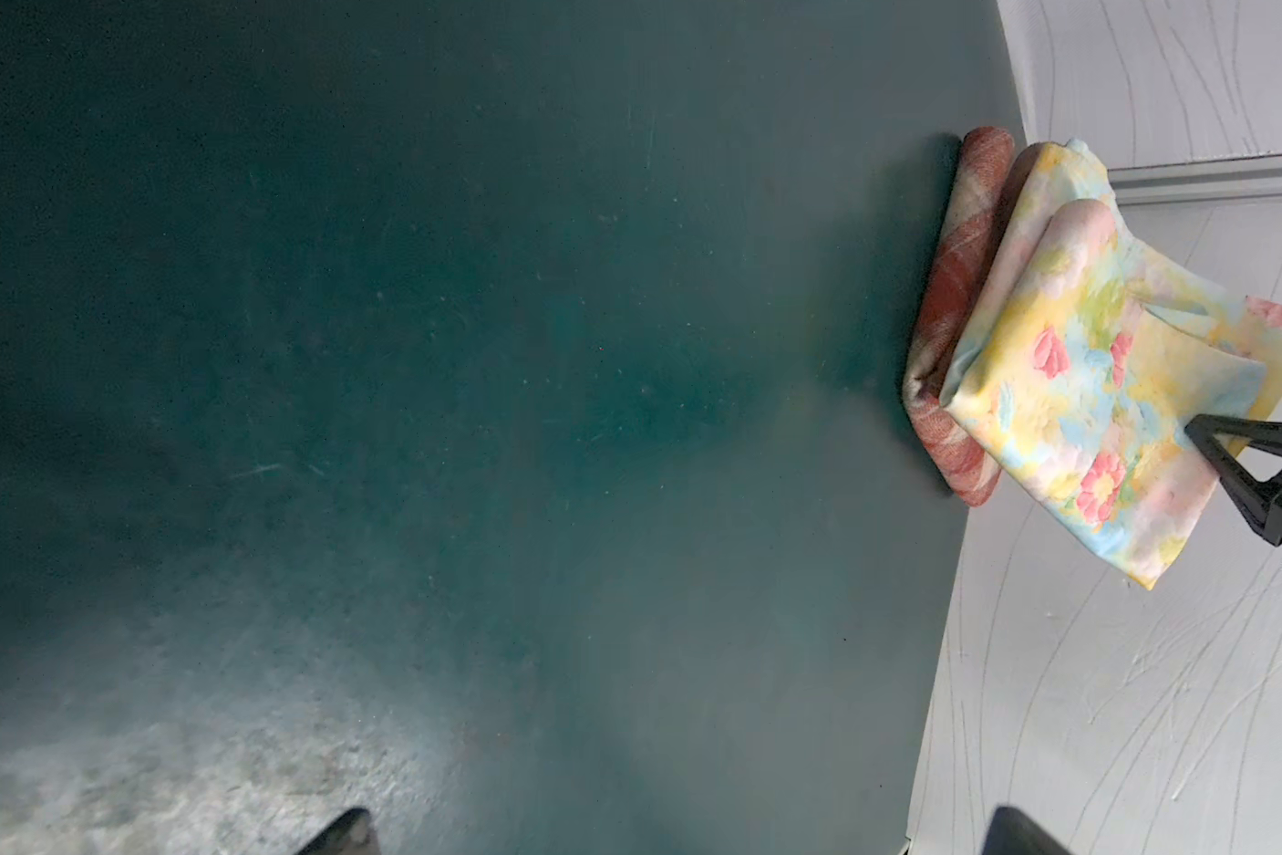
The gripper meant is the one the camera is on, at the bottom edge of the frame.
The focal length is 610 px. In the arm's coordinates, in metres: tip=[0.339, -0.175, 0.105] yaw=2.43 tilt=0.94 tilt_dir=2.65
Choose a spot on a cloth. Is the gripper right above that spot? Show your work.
Cloth: pixel (1103, 347)
Where the gripper would land: (369, 654)
Gap right in the image ≈ 0.441 m
Gap up in the image ≈ 0.052 m
Image right, in the arm's axes = (cos(yaw), sin(yaw)) = (cos(2.43), sin(2.43)) = (-0.757, 0.653)
Image up, in the arm's axes = (-sin(yaw), cos(yaw)) = (-0.653, -0.757)
Move = gap right × image right + gap up × image up = 0.441 × (-0.757, 0.653) + 0.052 × (-0.653, -0.757) = (-0.368, 0.249) m
Goal = tip + move = (0.339, -0.175) + (-0.368, 0.249) = (-0.029, 0.074) m
Length of the move = √((-0.368)² + 0.249²) = 0.444 m
Lined up (within 0.02 m)? 0.444 ≥ 0.02, so no
